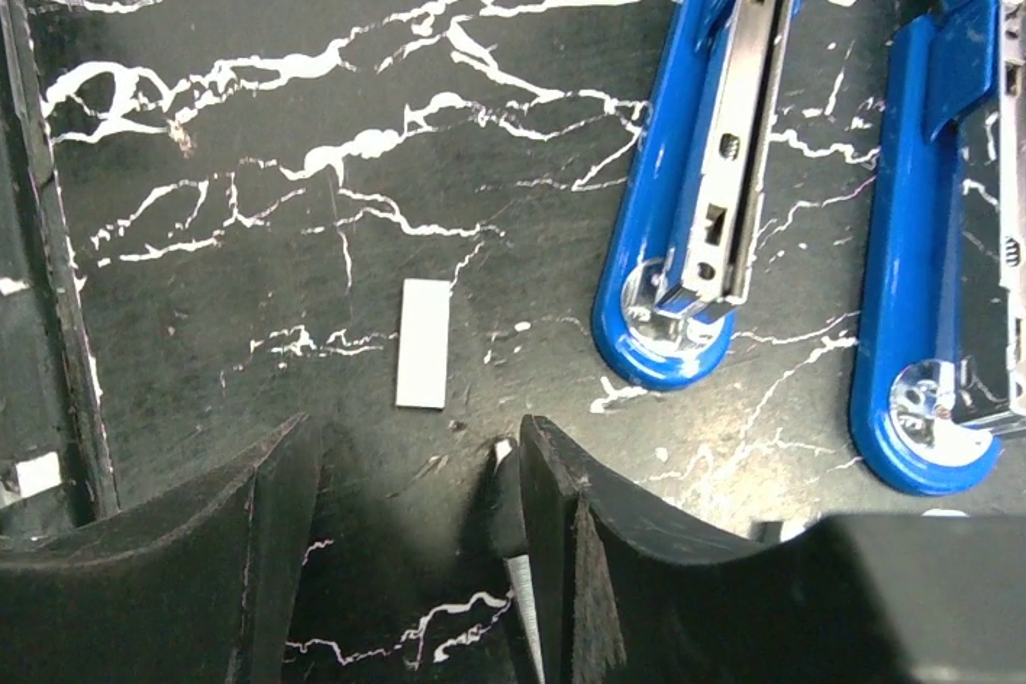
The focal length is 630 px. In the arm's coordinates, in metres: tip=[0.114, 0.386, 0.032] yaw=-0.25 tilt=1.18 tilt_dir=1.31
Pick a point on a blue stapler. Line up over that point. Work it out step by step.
Blue stapler: pixel (974, 51)
Going straight down, the gripper lands at: (415, 440)
Offset right in the image ≈ 0.159 m
Offset up in the image ≈ 0.107 m
Image right, in the arm's axes = (cos(yaw), sin(yaw)) = (cos(-0.25), sin(-0.25)) = (0.969, -0.247)
Image up, in the arm's axes = (-sin(yaw), cos(yaw)) = (0.247, 0.969)
Move = offset right × image right + offset up × image up = 0.159 × (0.969, -0.247) + 0.107 × (0.247, 0.969) = (0.180, 0.064) m
New position = tip + move = (0.114, 0.386) + (0.180, 0.064) = (0.294, 0.450) m
Distance to move = √(0.180² + 0.064²) = 0.191 m
Lined up before moving (within 0.02 m)? 0.191 ≥ 0.02, so no
